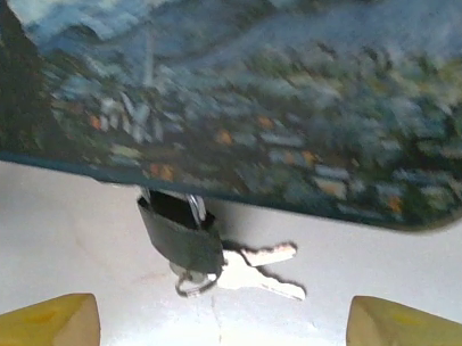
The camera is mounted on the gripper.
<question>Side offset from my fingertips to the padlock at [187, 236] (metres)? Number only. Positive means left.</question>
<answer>0.013</answer>
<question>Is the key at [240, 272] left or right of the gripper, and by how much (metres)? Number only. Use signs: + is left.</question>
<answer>-0.007</answer>
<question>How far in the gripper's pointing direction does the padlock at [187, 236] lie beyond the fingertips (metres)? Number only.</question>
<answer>0.059</answer>
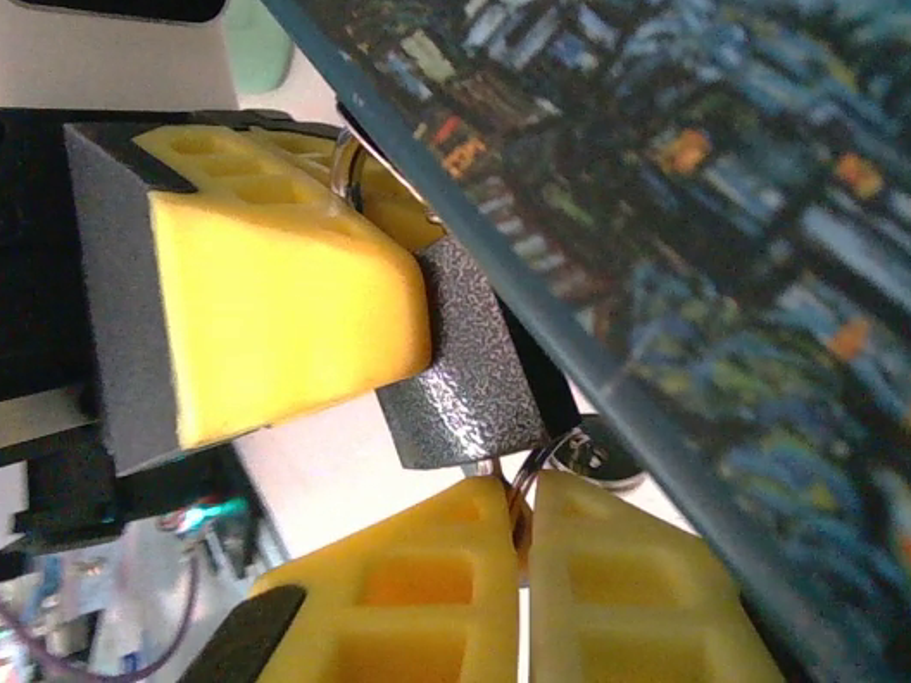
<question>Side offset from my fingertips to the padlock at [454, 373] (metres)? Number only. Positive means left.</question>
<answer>0.009</answer>
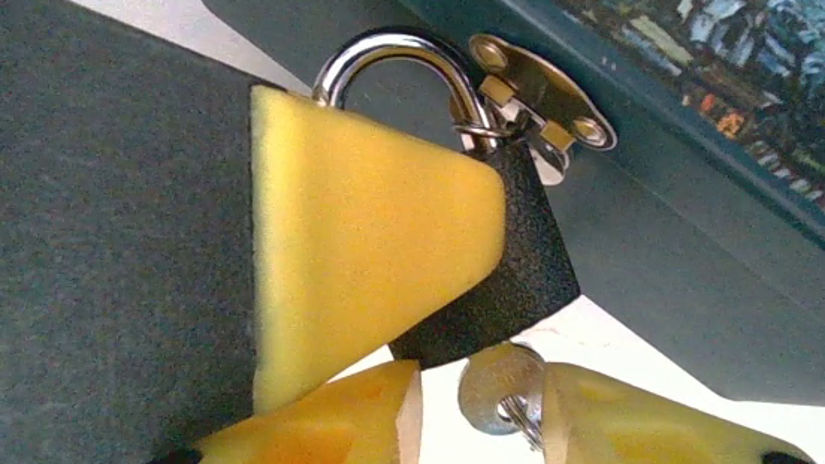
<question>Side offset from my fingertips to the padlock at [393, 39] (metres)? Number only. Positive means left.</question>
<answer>0.014</answer>
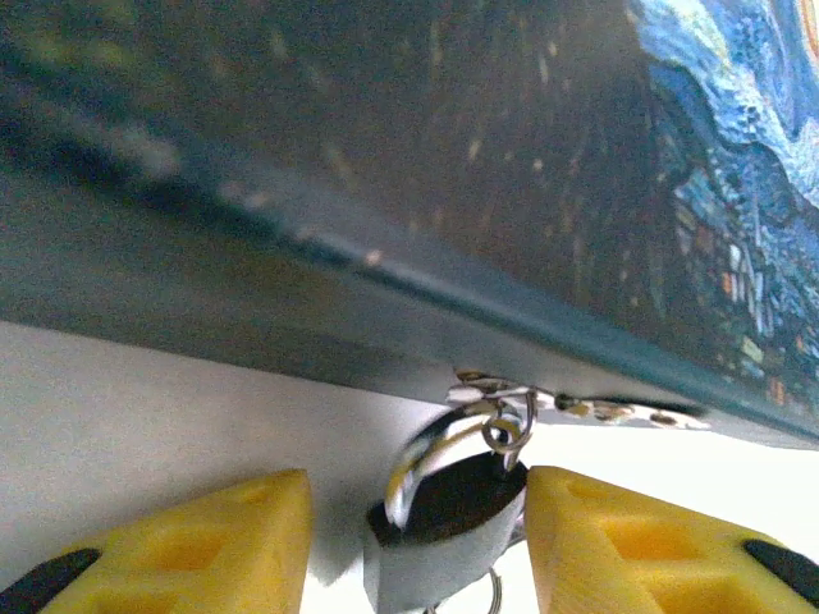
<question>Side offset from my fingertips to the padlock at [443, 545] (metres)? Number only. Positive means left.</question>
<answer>-0.004</answer>
